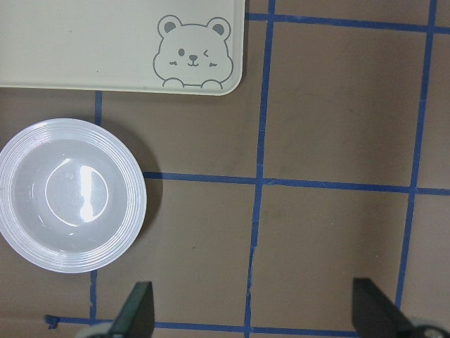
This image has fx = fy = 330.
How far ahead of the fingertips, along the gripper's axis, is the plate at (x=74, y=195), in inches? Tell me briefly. 12.9 inches forward.
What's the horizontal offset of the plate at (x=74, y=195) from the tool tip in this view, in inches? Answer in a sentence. That's 9.5 inches left.
